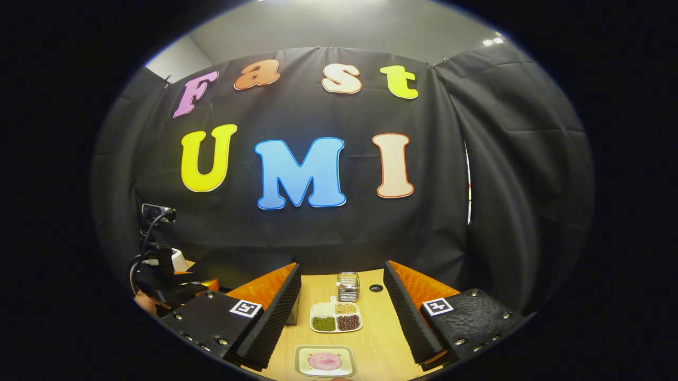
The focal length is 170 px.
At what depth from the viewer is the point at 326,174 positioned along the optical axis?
0.64 m

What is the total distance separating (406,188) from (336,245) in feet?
1.31

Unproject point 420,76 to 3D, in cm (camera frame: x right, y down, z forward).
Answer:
(45.8, -76.1, 65.5)

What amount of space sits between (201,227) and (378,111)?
99.8cm

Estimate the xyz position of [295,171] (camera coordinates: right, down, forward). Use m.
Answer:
(-0.167, -0.096, 0.622)

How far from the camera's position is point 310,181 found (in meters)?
0.64

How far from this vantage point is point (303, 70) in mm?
589

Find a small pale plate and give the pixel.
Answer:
(302, 353)

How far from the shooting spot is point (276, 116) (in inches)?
23.19

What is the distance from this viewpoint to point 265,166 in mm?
603

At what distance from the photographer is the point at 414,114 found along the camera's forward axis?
2.178 ft

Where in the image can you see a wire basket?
[348, 286]

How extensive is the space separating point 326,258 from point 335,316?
0.998ft

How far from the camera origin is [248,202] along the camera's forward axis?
0.61 meters

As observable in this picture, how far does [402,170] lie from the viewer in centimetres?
67.1

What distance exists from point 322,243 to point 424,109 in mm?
854

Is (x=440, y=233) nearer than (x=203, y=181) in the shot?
No
